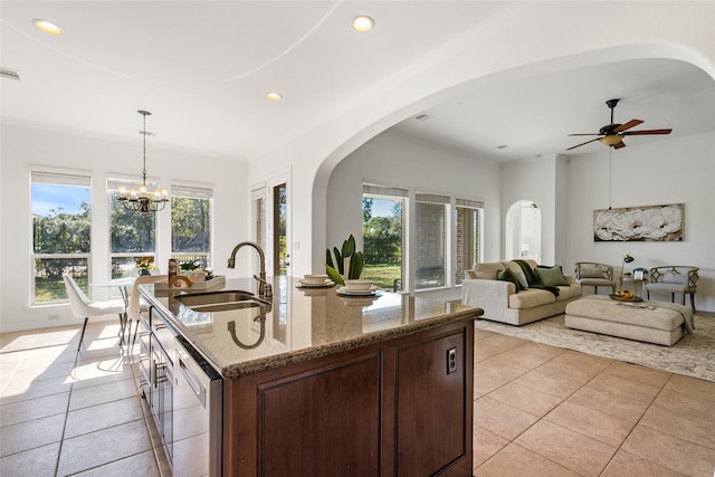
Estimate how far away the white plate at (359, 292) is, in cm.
201.5
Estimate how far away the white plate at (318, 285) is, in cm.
242.8
